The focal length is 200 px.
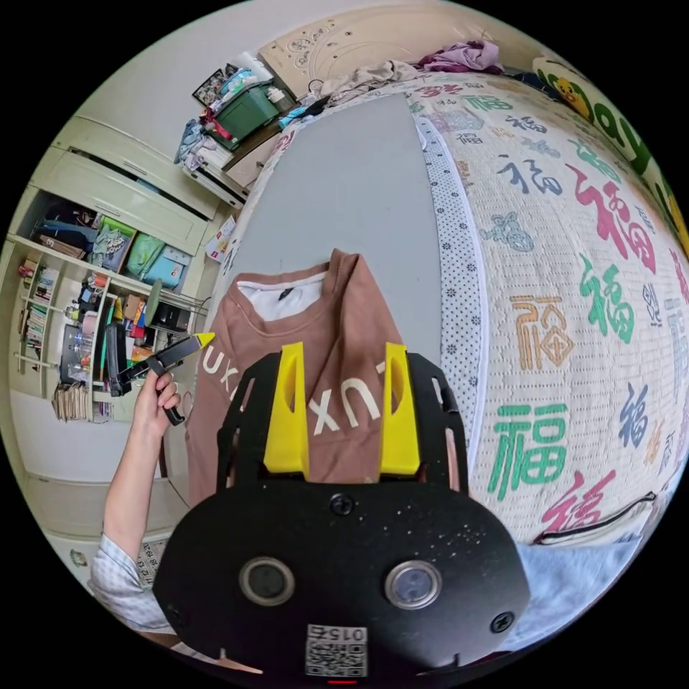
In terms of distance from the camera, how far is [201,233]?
4.759 ft

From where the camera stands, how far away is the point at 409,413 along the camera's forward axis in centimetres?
7.5

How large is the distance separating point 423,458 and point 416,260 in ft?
0.693

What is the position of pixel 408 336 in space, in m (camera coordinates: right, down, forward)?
(0.063, -0.014, 0.202)

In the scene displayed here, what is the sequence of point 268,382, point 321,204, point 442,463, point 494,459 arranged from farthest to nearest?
1. point 321,204
2. point 494,459
3. point 268,382
4. point 442,463

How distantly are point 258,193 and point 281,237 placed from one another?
12.20 inches

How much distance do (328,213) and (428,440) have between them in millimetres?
347

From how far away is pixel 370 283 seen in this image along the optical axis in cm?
19.9

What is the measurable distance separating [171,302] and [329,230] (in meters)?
1.778

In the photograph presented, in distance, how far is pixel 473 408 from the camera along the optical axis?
0.533ft

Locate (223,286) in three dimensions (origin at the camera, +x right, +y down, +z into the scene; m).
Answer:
(-0.298, -0.155, 0.425)

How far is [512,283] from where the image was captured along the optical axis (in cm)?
16.3

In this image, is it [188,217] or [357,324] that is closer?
[357,324]

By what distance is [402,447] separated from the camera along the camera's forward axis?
64mm

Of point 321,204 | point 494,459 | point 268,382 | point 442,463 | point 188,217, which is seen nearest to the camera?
point 442,463

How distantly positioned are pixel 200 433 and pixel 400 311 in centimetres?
42.2

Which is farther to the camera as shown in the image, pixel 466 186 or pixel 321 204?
pixel 321 204

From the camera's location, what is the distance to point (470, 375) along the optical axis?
0.556 ft

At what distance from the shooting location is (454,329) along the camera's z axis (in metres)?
0.182

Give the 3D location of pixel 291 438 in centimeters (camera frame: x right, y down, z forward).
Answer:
(-2.0, 3.2, 6.7)

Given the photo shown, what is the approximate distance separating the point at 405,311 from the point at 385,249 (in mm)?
88

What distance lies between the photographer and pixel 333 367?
21.4 centimetres

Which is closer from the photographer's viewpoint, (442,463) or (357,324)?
(442,463)
